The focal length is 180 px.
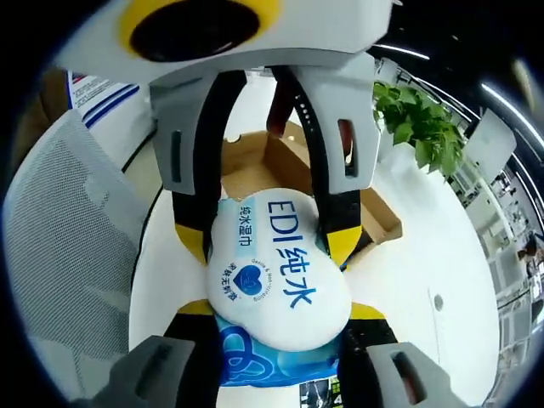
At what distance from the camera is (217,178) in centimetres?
9.6

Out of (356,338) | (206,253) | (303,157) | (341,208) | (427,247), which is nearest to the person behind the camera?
(356,338)

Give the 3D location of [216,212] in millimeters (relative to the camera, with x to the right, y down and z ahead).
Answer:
(-40, -4, 105)

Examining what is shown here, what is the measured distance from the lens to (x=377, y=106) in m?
0.432

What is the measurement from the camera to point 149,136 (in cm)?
166.2

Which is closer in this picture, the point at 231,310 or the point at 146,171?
the point at 231,310

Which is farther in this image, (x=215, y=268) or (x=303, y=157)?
(x=303, y=157)

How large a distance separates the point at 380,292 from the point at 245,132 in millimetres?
530

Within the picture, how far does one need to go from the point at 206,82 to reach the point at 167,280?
0.264 m

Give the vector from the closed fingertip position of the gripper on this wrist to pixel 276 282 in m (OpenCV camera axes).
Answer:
(-0.013, -0.026, -0.048)

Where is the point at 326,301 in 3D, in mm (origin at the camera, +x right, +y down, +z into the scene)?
(21, 38, 75)

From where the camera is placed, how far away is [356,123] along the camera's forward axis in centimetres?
5.8

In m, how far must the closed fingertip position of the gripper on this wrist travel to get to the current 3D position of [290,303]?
0.057

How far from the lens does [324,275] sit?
0.274ft

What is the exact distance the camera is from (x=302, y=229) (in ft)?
0.327

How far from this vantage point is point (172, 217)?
0.283m

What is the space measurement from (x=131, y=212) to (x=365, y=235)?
15.29 inches

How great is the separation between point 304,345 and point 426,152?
0.538 meters

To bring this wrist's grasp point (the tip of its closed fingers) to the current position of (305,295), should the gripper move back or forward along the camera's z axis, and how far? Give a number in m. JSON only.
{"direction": "back", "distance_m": 0.051}

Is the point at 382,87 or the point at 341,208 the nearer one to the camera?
the point at 341,208

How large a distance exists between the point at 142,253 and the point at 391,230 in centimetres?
46.5

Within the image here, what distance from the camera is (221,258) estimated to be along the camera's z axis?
8.8 centimetres

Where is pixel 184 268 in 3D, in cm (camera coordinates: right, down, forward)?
(-14.5, 7.4, 23.7)

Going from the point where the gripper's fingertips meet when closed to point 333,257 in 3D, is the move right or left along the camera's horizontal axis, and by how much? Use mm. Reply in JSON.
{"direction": "right", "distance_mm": 19}

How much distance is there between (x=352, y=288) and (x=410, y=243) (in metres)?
0.210

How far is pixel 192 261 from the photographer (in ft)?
0.806

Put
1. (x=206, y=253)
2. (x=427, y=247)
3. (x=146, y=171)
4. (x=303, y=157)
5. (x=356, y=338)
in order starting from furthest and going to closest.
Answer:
(x=146, y=171) → (x=427, y=247) → (x=303, y=157) → (x=206, y=253) → (x=356, y=338)
